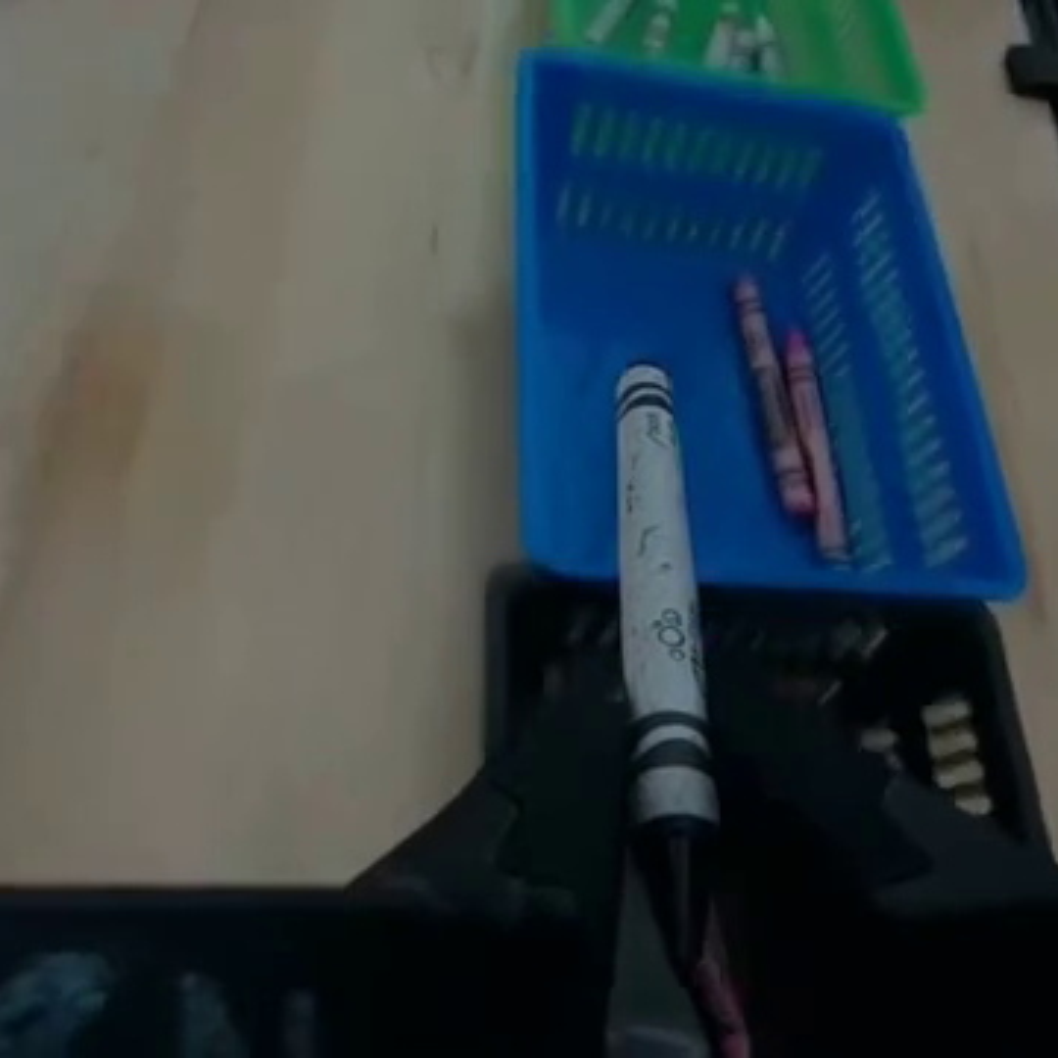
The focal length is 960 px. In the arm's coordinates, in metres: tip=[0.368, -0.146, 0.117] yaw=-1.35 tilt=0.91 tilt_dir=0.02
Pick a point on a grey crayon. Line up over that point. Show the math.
Grey crayon: at (650, 589)
Going straight down, the gripper lands at: (497, 895)
Gap right in the image ≈ -0.006 m (measured in the arm's xy plane; from this camera angle, the point appears right of the landing spot)
Gap up in the image ≈ 0.009 m
Image right, in the arm's axes = (cos(yaw), sin(yaw)) = (cos(-1.35), sin(-1.35)) = (0.219, -0.976)
Image up, in the arm's axes = (-sin(yaw), cos(yaw)) = (0.976, 0.219)
Move = gap right * image right + gap up * image up = -0.006 * (0.219, -0.976) + 0.009 * (0.976, 0.219) = (0.007, 0.008) m
Target = tip + move = (0.368, -0.146) + (0.007, 0.008) = (0.375, -0.138) m
Distance to move = sqrt(0.007^2 + 0.008^2) = 0.011 m
Lined up to begin with (within 0.02 m)? 0.011 < 0.02, so yes
